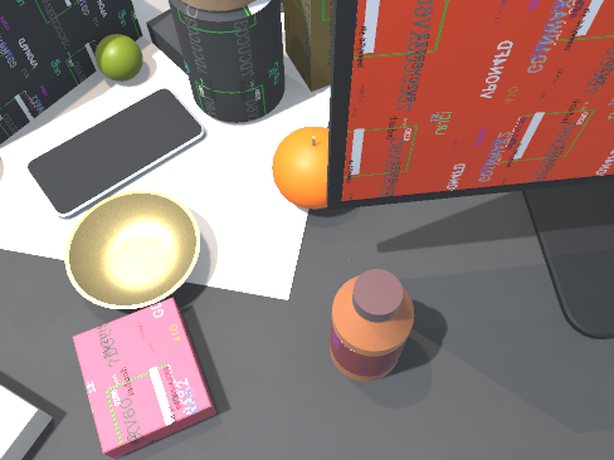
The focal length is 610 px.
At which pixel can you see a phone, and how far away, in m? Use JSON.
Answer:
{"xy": [115, 152], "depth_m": 0.538}

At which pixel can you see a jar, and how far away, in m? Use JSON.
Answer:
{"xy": [228, 21], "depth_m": 0.451}

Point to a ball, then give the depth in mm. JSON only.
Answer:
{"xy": [118, 58], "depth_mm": 554}

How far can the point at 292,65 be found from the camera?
596 mm

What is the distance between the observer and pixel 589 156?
1.238 feet

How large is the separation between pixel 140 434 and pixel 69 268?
13.9 cm

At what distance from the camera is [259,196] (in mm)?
525

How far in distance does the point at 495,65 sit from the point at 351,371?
0.779 ft

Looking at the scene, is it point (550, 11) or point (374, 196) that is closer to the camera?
point (550, 11)

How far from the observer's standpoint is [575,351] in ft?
1.51

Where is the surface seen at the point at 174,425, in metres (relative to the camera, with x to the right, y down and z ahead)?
(-0.091, 0.134, 0.419)

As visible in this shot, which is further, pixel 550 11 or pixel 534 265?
pixel 534 265

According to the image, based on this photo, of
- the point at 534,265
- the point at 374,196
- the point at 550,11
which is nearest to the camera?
the point at 550,11

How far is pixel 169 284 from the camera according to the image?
0.48m

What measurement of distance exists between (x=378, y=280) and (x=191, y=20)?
24.5 cm

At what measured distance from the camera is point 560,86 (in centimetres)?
31.3

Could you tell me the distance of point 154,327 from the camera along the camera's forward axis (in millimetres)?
443

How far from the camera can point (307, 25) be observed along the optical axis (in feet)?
1.69

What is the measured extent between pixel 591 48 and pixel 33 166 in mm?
448

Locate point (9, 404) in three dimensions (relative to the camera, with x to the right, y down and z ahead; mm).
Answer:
(-201, 118, 416)
